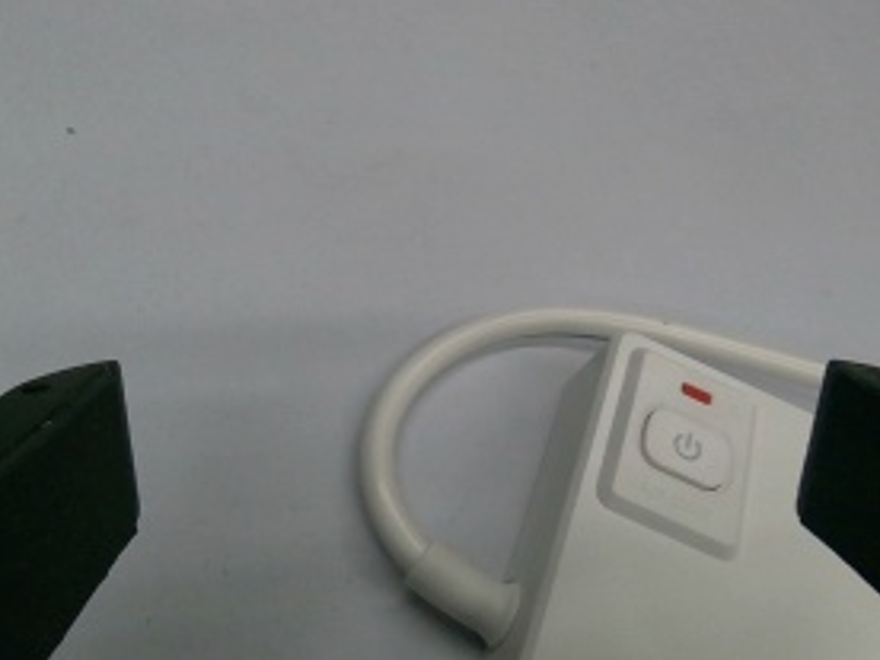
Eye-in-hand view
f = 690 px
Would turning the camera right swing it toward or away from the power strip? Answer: toward
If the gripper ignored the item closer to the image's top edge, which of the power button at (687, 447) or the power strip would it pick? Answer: the power strip
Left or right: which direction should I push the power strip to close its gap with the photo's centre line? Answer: left
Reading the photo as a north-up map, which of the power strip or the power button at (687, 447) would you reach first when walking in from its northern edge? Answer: the power button
